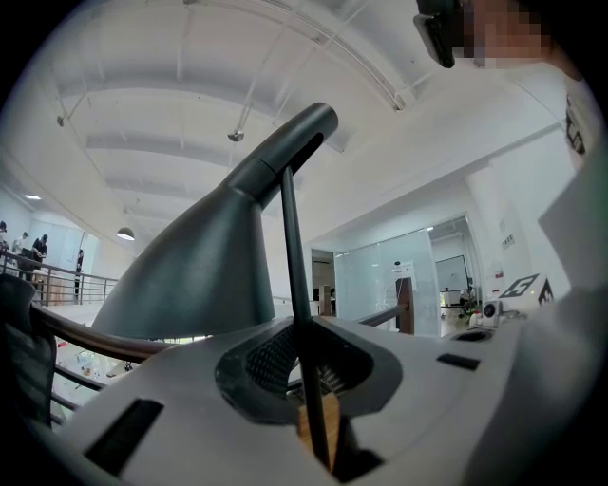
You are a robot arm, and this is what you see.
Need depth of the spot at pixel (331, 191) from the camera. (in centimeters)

250.9 centimeters from the camera.

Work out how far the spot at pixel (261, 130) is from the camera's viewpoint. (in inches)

Close to 83.3 inches.

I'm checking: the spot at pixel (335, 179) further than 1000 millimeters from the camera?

yes

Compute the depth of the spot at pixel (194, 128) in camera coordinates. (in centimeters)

Somewhere near 182.5 centimeters.

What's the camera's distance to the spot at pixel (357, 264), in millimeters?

It's about 4125 millimeters away.

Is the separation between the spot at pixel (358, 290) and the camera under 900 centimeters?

yes

